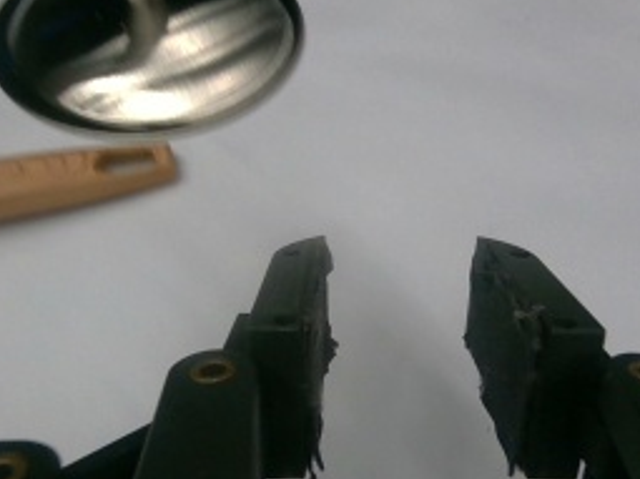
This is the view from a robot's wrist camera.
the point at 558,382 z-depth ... 2.9 in
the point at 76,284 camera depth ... 7.9 in
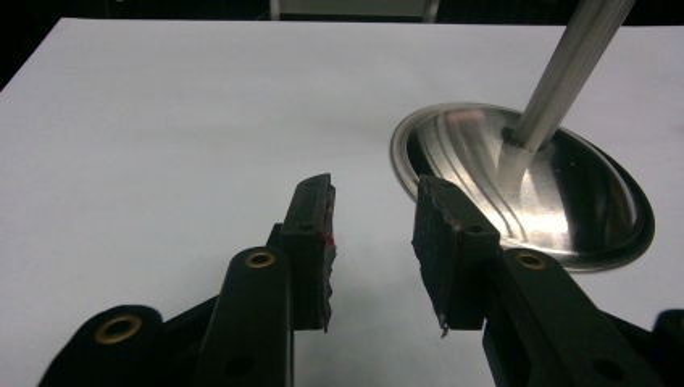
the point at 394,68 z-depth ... 11.8 in
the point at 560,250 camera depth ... 6.4 in
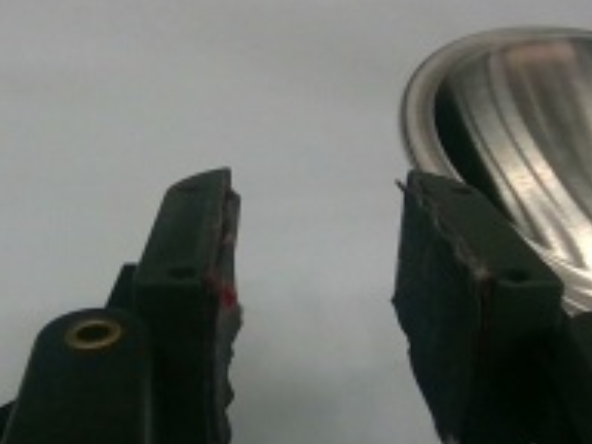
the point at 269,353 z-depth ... 5.7 in
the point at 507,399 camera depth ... 3.1 in
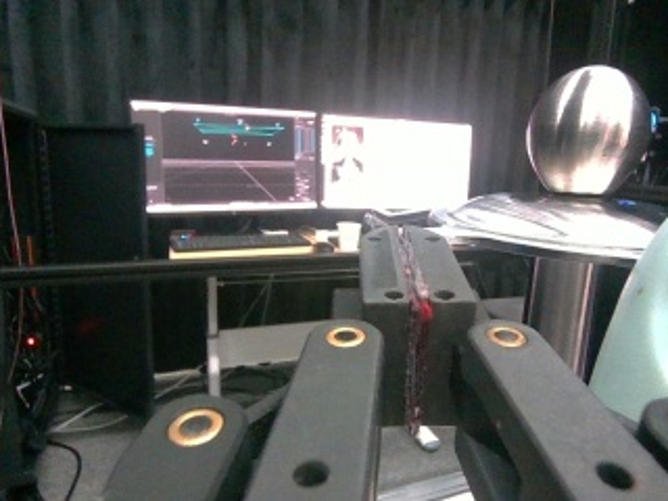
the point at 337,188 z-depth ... 64.6 in
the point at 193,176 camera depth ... 57.8 in
